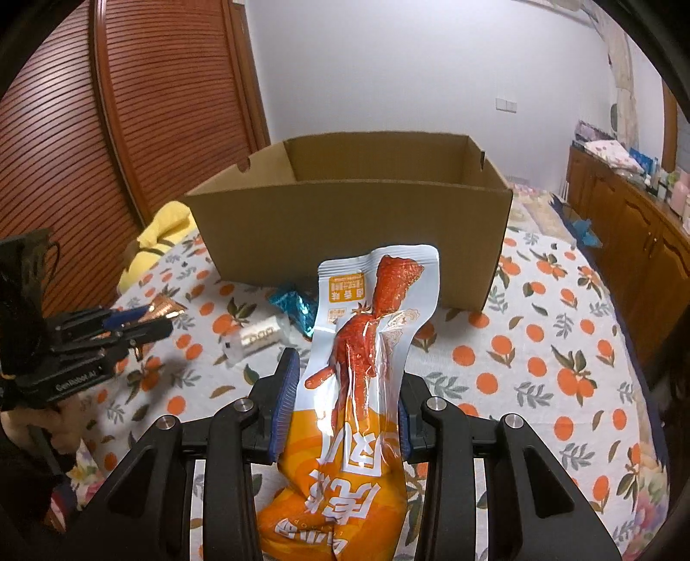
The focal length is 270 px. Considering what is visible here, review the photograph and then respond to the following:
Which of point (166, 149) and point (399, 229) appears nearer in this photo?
point (399, 229)

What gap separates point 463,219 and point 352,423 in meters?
0.154

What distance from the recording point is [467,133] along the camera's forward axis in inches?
61.44

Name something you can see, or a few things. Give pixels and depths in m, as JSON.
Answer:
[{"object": "orange chicken-foot pouch", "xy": [358, 389], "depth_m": 0.097}, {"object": "cardboard box", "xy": [354, 220], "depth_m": 0.202}]

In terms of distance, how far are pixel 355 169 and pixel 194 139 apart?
81.6 centimetres

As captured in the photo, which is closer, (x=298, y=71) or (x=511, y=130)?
(x=511, y=130)

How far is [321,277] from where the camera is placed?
0.154 metres

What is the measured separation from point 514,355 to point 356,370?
167 millimetres

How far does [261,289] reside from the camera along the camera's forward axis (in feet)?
0.971

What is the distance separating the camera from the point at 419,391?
0.087 m

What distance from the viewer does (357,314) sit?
0.127m

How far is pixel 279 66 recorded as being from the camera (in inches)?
61.29

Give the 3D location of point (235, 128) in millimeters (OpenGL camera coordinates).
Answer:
(-473, 725, -1008)

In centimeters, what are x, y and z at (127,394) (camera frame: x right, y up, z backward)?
(-21.9, -11.4, -19.6)

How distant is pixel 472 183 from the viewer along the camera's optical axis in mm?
277

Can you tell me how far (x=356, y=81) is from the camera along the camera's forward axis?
1539 mm

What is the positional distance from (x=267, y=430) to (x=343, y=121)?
7.135ft

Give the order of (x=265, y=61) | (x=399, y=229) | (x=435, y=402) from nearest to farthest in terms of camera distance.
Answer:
(x=435, y=402), (x=399, y=229), (x=265, y=61)
